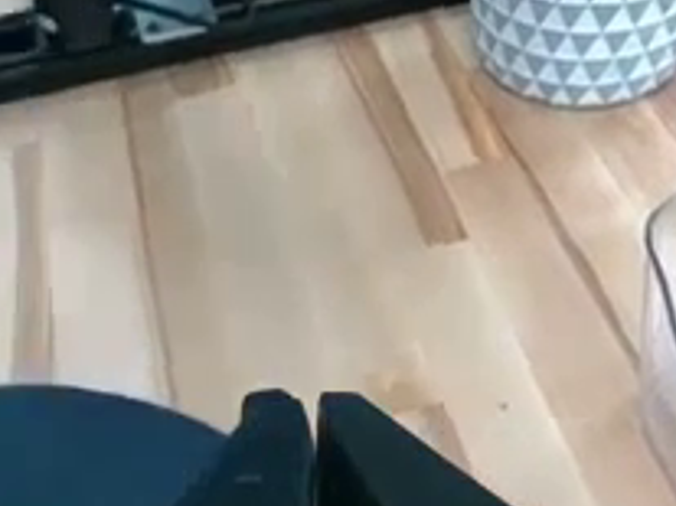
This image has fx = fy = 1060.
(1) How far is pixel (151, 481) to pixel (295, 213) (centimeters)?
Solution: approximately 18.2 centimeters
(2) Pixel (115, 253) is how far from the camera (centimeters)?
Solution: approximately 57.4 centimeters
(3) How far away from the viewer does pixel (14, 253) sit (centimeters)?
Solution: approximately 57.9 centimeters
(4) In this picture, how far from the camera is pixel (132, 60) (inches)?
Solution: approximately 26.8 inches
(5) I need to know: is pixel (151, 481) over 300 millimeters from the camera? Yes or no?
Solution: yes
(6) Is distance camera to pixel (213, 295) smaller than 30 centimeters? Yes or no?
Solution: no
